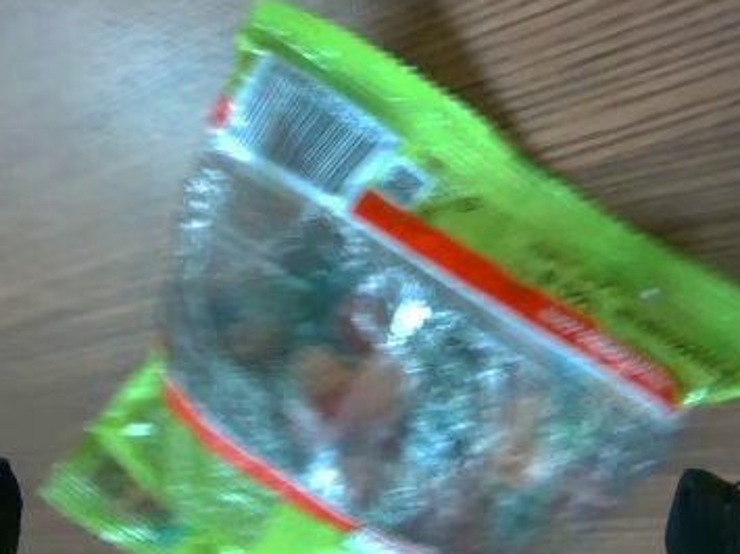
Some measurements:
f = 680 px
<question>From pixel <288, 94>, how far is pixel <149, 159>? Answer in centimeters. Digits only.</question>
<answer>8</answer>
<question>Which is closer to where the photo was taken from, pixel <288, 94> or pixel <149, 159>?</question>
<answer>pixel <288, 94></answer>
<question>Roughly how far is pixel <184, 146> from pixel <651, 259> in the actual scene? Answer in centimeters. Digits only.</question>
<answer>13</answer>
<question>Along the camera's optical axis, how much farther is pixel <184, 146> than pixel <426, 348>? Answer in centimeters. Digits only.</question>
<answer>5</answer>
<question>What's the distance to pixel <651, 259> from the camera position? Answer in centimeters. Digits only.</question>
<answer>15</answer>
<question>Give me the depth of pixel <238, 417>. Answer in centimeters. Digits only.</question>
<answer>17</answer>
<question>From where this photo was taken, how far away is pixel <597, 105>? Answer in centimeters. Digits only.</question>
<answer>16</answer>
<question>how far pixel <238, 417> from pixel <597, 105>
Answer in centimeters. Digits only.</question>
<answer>11</answer>
